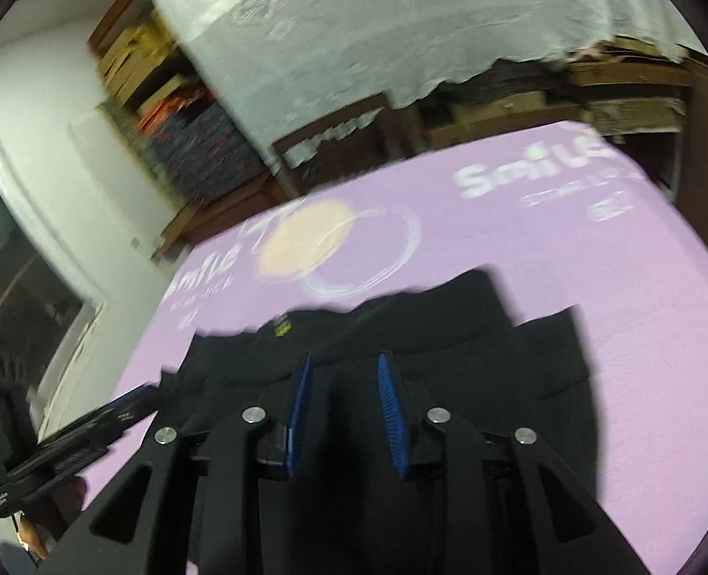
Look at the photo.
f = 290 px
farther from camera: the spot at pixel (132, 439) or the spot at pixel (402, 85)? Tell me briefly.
The spot at pixel (402, 85).
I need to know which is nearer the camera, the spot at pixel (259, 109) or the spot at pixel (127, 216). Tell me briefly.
Going with the spot at pixel (259, 109).
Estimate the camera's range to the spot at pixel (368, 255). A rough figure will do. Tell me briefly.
33 cm.
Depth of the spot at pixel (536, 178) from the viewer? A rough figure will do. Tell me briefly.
29 cm.
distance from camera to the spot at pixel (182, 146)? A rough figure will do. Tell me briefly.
The depth is 110 cm.
